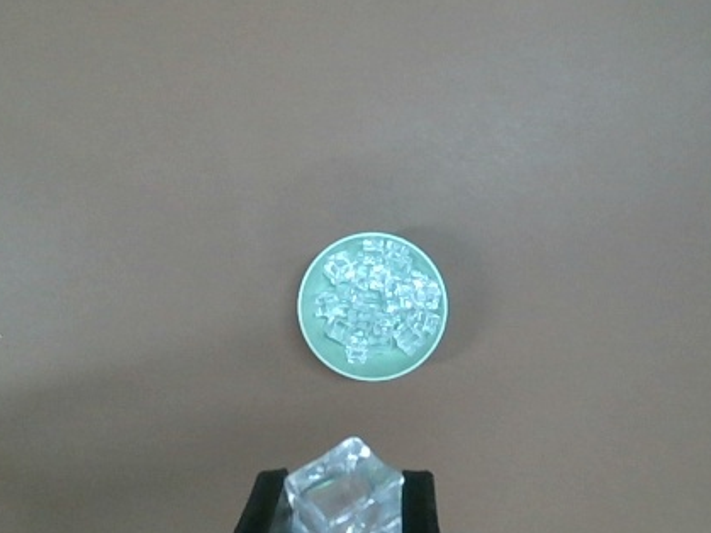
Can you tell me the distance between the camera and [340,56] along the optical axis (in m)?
0.630

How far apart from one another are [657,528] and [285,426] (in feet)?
1.262

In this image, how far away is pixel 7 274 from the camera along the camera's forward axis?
670 millimetres

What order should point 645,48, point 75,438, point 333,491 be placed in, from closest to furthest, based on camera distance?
point 333,491 < point 645,48 < point 75,438

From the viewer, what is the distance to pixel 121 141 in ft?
2.140

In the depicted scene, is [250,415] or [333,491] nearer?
[333,491]

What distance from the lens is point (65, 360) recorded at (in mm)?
672

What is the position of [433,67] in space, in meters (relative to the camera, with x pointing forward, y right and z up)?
(0.624, 0.075, 0.190)

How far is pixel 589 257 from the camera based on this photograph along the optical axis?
62.4 cm

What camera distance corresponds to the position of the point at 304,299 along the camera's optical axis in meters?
0.606

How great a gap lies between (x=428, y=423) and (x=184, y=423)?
0.245m

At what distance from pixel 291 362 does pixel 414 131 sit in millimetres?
256

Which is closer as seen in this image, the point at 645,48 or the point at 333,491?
the point at 333,491

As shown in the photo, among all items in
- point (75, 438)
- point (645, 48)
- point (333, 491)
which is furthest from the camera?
point (75, 438)

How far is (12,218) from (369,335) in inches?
14.73

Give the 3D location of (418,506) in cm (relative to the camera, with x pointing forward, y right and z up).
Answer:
(13.8, 1.3, -5.1)

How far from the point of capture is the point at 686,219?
0.614 m

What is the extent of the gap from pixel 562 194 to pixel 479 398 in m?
0.214

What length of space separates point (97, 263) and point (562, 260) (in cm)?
45.7

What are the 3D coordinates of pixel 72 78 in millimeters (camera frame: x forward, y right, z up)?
(652, -276, 183)

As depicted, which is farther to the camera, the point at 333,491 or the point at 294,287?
the point at 294,287

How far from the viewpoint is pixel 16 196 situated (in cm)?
66.4

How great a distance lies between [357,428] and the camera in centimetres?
65.3
